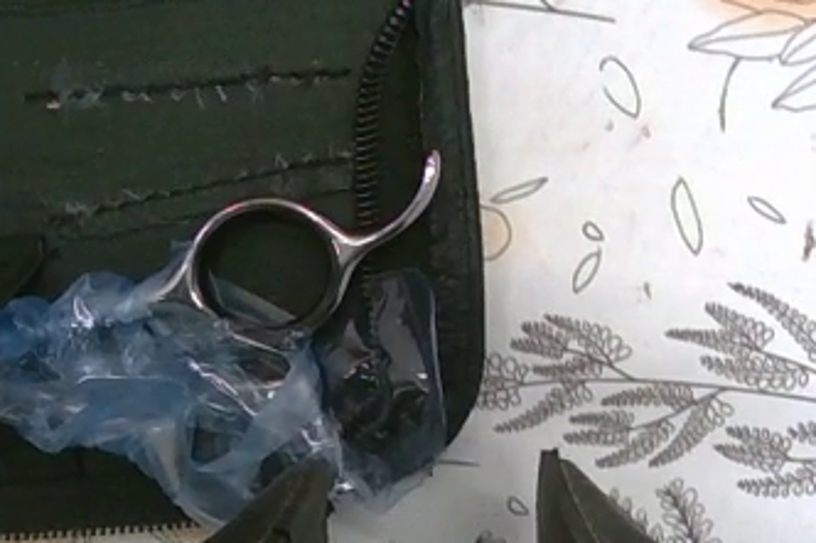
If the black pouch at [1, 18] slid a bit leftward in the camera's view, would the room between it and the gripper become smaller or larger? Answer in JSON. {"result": "larger"}
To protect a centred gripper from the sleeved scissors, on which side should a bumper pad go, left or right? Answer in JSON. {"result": "left"}
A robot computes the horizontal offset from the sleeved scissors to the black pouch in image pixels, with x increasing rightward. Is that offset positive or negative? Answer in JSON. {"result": "negative"}
